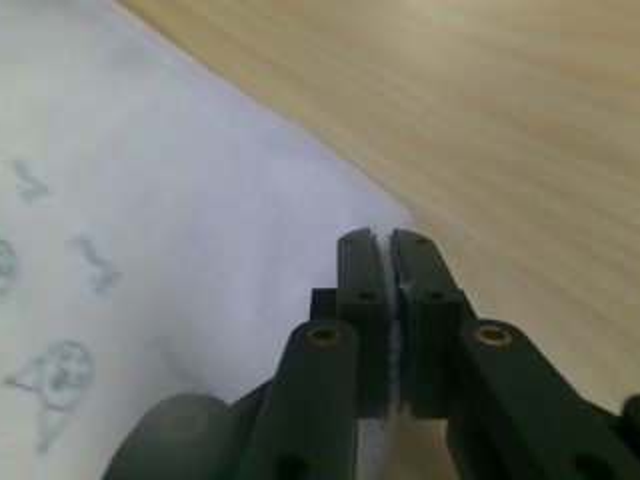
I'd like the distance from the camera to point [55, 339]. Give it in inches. around 6 inches
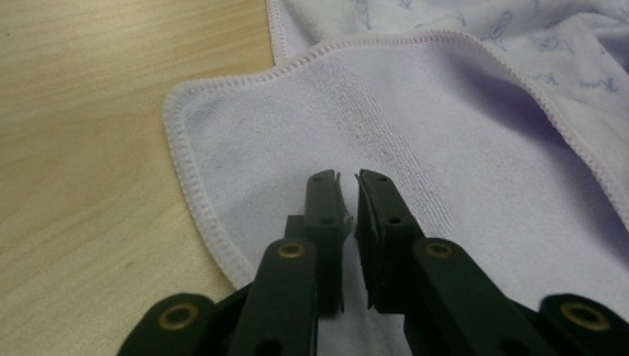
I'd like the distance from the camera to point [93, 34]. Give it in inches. around 5 inches
